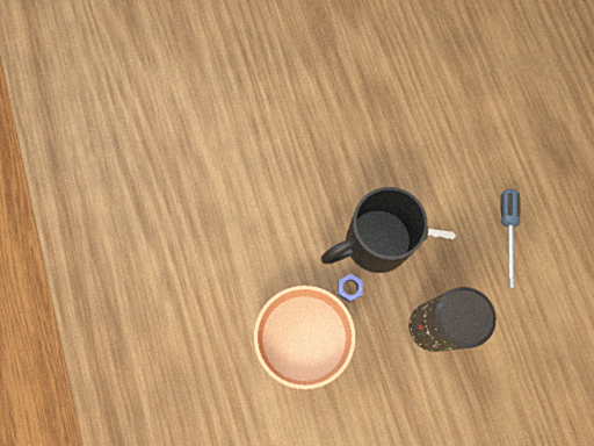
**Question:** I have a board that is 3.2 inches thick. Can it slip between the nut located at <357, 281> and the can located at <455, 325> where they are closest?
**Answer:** no

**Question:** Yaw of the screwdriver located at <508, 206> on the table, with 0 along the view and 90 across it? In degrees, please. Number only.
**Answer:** 4

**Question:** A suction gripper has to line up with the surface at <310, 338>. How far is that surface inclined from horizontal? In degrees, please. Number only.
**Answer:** 0

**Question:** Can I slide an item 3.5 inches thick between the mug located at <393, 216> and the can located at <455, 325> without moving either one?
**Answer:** no

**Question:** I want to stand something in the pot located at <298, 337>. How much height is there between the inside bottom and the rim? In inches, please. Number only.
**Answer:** 1.5

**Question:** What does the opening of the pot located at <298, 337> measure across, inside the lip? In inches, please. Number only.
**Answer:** 3.7

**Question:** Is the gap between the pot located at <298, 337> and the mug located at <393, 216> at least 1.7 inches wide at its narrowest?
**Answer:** no

